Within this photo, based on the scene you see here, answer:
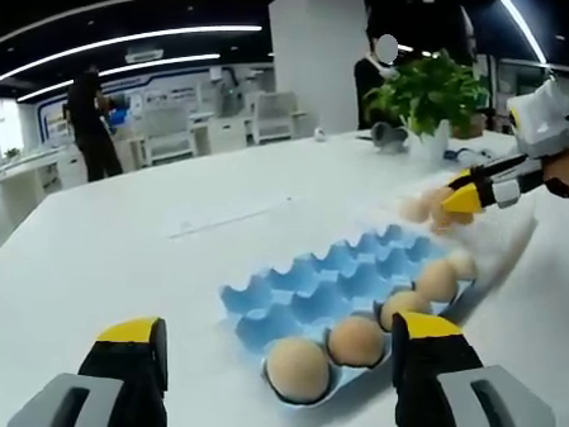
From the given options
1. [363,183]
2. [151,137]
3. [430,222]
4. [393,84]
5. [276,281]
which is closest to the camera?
[276,281]

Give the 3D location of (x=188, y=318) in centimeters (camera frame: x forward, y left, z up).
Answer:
(24.8, 9.7, -10.9)

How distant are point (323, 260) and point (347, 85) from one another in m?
3.283

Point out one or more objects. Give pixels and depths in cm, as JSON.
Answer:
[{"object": "potted green plant", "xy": [431, 94], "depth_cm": 58.7}, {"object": "blue egg tray", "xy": [349, 278], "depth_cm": 25.1}]

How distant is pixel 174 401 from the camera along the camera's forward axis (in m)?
0.159

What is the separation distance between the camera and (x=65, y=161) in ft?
5.946

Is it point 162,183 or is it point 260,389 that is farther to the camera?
point 162,183

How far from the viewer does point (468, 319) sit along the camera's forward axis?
0.203 meters

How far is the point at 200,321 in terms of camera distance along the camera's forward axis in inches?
9.70

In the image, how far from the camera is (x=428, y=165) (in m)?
0.678

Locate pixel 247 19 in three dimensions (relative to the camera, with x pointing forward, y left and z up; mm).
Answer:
(3956, 647, 3518)

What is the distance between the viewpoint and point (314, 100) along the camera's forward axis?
3013 millimetres

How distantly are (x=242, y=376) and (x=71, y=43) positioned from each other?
16.773 ft

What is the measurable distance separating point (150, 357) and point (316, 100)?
3.260 metres

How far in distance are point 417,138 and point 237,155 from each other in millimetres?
638

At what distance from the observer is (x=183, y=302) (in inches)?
10.69

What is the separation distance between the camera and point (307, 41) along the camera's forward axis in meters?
2.772

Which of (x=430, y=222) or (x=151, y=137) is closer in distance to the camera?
(x=430, y=222)
